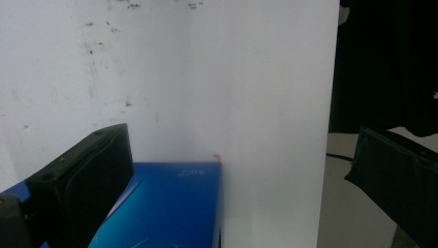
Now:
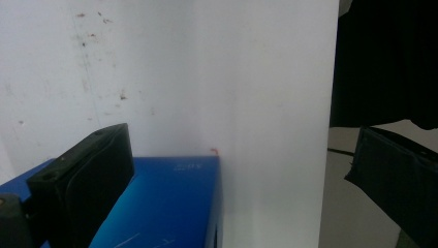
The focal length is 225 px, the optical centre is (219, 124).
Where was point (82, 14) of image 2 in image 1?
[90, 23]
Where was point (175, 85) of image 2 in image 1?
[179, 92]
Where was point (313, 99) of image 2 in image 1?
[313, 108]
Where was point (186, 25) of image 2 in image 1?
[192, 35]
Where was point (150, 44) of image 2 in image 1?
[156, 53]
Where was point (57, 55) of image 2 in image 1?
[64, 62]
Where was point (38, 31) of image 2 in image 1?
[47, 39]
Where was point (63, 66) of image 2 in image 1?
[70, 73]
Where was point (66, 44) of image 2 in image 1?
[74, 52]
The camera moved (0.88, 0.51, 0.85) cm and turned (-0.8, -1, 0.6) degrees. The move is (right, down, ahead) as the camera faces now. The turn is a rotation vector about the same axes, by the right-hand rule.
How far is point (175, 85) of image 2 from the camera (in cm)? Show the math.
In image 1: (179, 92)
Lens distortion: small
With the camera's turn undone = (179, 92) rotated by (0.8, 1, -0.6) degrees = (183, 89)
Parallax in x = 183 - 175 = 8 px, too small to triangulate
Depth by eye ≈ 27.6 cm
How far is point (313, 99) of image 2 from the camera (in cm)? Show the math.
In image 1: (313, 108)
Lens distortion: small
With the camera's turn undone = (313, 108) rotated by (0.8, 1, -0.6) degrees = (318, 104)
Parallax in x = 318 - 313 = 5 px, too small to triangulate
Depth by eye ≈ 26.9 cm
